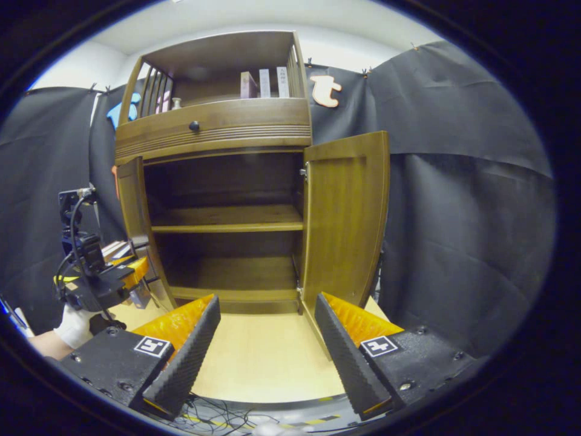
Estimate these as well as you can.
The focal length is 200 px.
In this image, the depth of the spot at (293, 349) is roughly 47 centimetres.
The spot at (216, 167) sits 81 centimetres from the camera.
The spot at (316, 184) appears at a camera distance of 46 centimetres.
